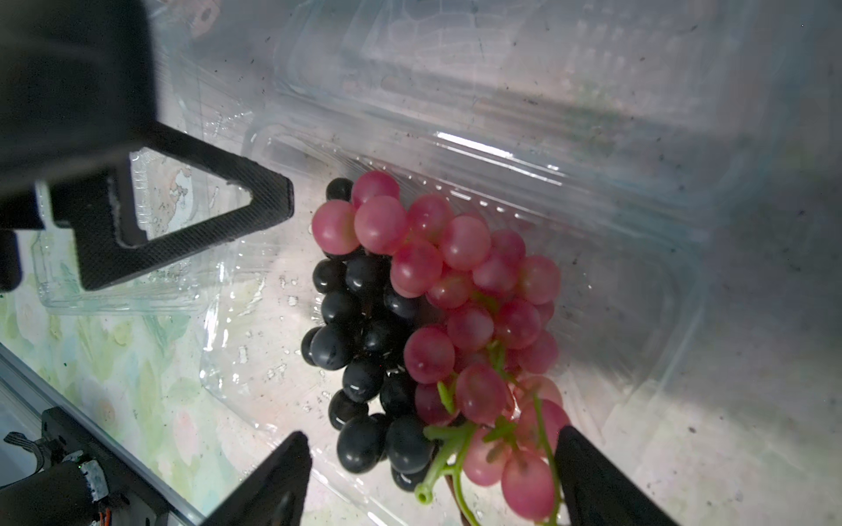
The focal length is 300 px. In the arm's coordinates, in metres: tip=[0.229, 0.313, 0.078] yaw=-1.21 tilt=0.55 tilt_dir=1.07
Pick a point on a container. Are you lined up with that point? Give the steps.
Container: at (589, 121)
Going straight down, the gripper lands at: (435, 419)
Error right in the picture: about 0.052 m
Error up in the picture: about 0.109 m
Picture right, in the arm's axes = (cos(yaw), sin(yaw)) = (cos(-1.21), sin(-1.21)) = (0.353, -0.936)
Picture up, in the arm's axes = (-sin(yaw), cos(yaw)) = (0.936, 0.353)
Move = error right * picture right + error up * picture up = 0.052 * (0.353, -0.936) + 0.109 * (0.936, 0.353) = (0.120, -0.010) m
New position = tip + move = (0.229, 0.313) + (0.120, -0.010) = (0.349, 0.303) m
Length of the move = sqrt(0.120^2 + (-0.010)^2) = 0.120 m
Lined up (within 0.02 m)? 0.120 >= 0.02, so no
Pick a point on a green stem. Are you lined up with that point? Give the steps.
Green stem: at (548, 448)
Going straight down, the gripper lands at: (435, 419)
Error right in the picture: about 0.038 m
Error up in the picture: about -0.002 m
Picture right, in the arm's axes = (cos(yaw), sin(yaw)) = (cos(-1.21), sin(-1.21)) = (0.353, -0.936)
Picture up, in the arm's axes = (-sin(yaw), cos(yaw)) = (0.936, 0.353)
Move = error right * picture right + error up * picture up = 0.038 * (0.353, -0.936) + (-0.002) * (0.936, 0.353) = (0.012, -0.036) m
New position = tip + move = (0.229, 0.313) + (0.012, -0.036) = (0.241, 0.277) m
Length of the move = sqrt(0.012^2 + (-0.036)^2) = 0.038 m
Lined up (within 0.02 m)? 0.038 >= 0.02, so no
